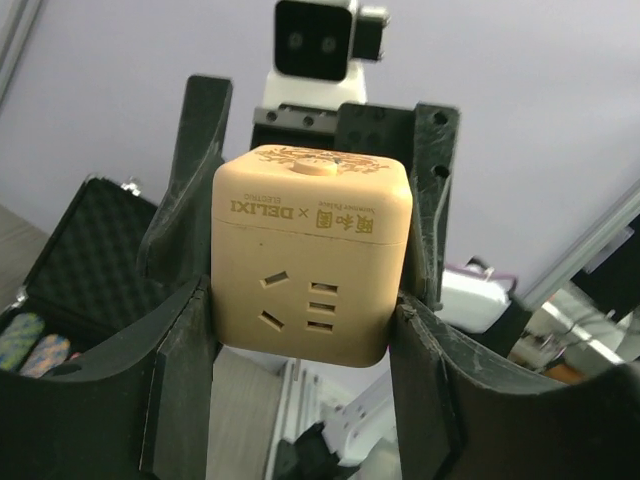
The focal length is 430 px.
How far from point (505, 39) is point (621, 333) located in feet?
2.486

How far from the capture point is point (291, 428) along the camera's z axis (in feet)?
2.550

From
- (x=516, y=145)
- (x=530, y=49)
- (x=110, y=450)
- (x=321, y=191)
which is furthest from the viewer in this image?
(x=516, y=145)

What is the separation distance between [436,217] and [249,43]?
0.655m

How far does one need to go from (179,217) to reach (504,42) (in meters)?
0.725

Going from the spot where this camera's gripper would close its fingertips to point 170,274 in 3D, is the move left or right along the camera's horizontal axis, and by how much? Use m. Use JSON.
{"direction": "left", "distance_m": 0.049}

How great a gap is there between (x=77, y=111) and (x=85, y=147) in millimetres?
64

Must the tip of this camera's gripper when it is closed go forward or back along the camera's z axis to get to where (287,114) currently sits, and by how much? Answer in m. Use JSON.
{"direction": "forward", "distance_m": 0.084}

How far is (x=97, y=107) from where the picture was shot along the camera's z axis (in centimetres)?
76.6

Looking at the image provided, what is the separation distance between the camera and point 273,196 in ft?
0.388

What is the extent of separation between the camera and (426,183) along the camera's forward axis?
7.46 inches

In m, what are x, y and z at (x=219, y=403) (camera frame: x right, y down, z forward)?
(-0.170, 0.277, 0.729)

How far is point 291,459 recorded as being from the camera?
2.237 ft

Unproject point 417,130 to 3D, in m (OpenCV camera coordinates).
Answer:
(0.047, -0.053, 0.209)

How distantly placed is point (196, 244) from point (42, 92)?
0.776 m

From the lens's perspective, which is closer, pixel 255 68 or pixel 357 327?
pixel 357 327

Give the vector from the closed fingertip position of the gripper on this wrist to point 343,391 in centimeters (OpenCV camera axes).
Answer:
(5.7, 31.9, 81.2)

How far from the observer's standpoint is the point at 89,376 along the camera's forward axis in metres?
0.065

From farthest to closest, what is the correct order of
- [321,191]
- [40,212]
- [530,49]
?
[40,212] > [530,49] > [321,191]

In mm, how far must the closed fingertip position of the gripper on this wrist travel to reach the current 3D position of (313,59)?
148

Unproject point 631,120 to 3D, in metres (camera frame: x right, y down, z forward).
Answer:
(0.539, -0.207, 0.744)

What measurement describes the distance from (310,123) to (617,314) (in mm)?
941

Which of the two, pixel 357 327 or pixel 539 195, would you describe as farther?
pixel 539 195

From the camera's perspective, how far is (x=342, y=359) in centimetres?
13.0

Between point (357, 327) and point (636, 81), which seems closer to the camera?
point (357, 327)

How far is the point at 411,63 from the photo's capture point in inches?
28.31

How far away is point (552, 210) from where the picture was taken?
0.806 meters
